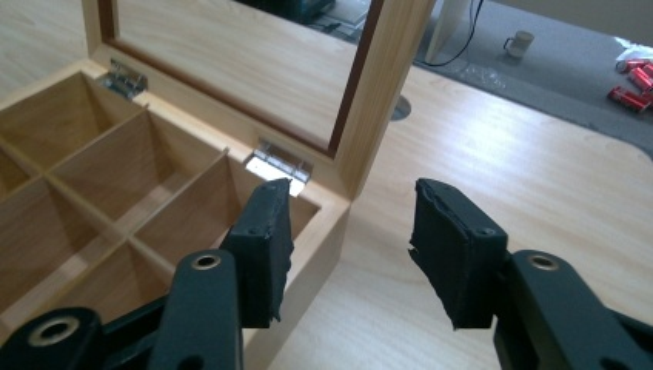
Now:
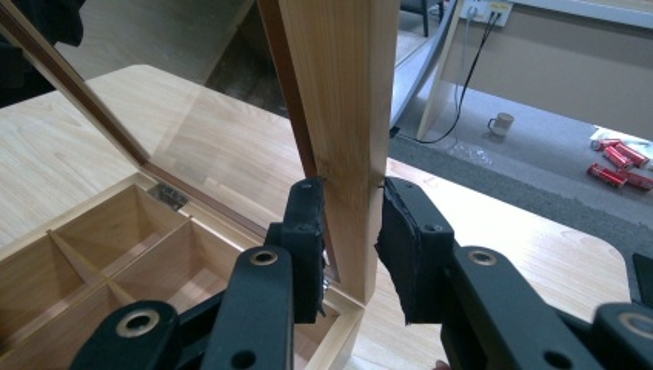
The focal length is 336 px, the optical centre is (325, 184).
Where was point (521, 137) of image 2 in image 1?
[539, 59]
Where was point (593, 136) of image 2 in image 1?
[620, 57]
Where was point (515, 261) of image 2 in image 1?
[529, 167]
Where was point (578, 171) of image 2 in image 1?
[597, 96]
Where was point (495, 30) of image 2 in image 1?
out of view
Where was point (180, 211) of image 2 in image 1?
[136, 100]
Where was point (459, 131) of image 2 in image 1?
[472, 53]
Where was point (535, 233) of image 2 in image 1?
[554, 138]
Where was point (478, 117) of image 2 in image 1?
[493, 37]
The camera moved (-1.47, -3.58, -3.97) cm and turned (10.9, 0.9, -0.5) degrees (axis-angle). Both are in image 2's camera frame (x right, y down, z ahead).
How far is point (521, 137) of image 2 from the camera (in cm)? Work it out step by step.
Same point in image 1: (539, 59)
Lens distortion: small
Corrected for the turn = (539, 59) rotated by (-10.9, -0.9, 0.5) degrees = (522, 130)
Shift in y = 130 - 137 = -7 px, too small to triangulate
Depth ~ 183.8 cm
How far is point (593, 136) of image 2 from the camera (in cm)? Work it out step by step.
Same point in image 1: (620, 57)
Lens distortion: small
Corrected for the turn = (620, 57) rotated by (-10.9, -0.9, 0.5) degrees = (597, 129)
Shift in y = 129 - 136 = -7 px, too small to triangulate
Depth ~ 191.1 cm
